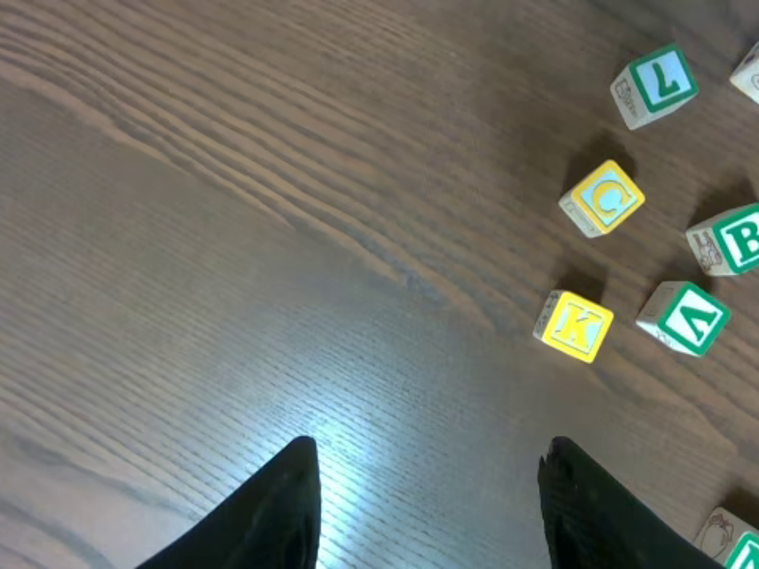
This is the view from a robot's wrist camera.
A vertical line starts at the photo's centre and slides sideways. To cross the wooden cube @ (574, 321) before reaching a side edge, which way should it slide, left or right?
right
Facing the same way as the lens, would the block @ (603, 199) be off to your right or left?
right
